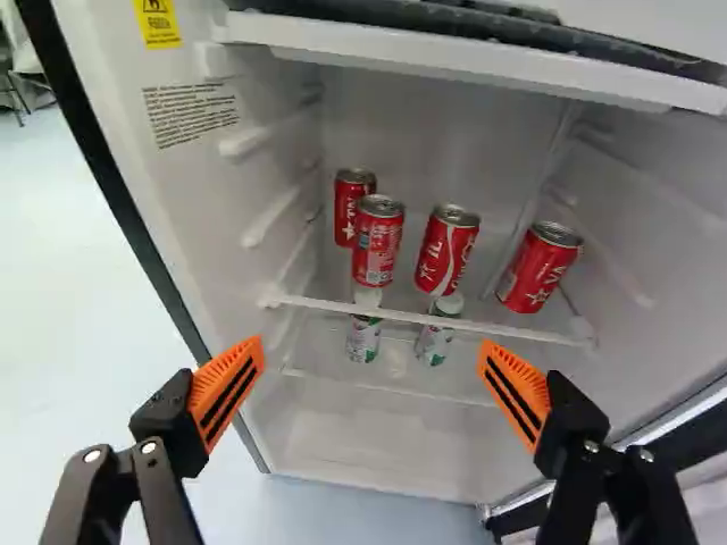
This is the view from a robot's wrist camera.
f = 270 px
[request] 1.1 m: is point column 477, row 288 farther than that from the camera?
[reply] Nope.
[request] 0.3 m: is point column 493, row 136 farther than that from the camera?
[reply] Yep.
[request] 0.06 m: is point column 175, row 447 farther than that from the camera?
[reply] Yep.
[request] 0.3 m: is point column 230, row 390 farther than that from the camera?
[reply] Nope.
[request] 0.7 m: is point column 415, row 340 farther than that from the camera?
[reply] Nope.
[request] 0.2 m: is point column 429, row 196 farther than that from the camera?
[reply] Yep.
